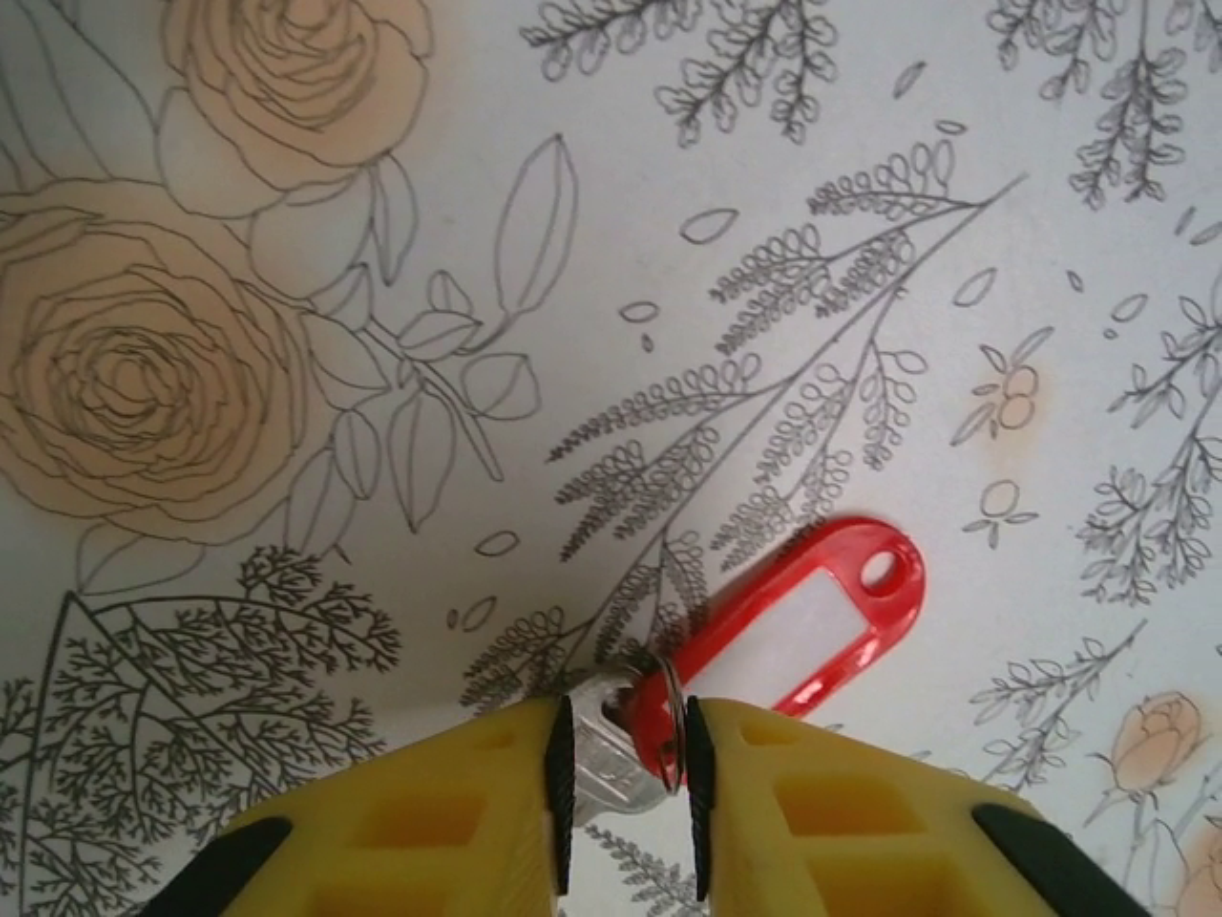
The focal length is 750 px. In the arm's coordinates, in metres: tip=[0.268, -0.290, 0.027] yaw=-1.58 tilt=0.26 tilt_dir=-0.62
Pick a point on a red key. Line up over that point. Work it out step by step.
Red key: pixel (812, 621)
Going straight down, the gripper lands at: (618, 683)
Gap right in the picture: about 0.028 m
Gap up in the picture: about 0.006 m
Picture right, in the arm's axes = (cos(yaw), sin(yaw)) = (cos(-1.58), sin(-1.58)) = (-0.009, -1.000)
Picture up, in the arm's axes = (-sin(yaw), cos(yaw)) = (1.000, -0.009)
Move = gap right * picture right + gap up * picture up = 0.028 * (-0.009, -1.000) + 0.006 * (1.000, -0.009) = (0.006, -0.028) m
Target = tip + move = (0.268, -0.290) + (0.006, -0.028) = (0.274, -0.318) m
Distance to move = sqrt(0.006^2 + (-0.028)^2) = 0.029 m
Lined up to begin with (within 0.02 m)? 0.029 >= 0.02, so no
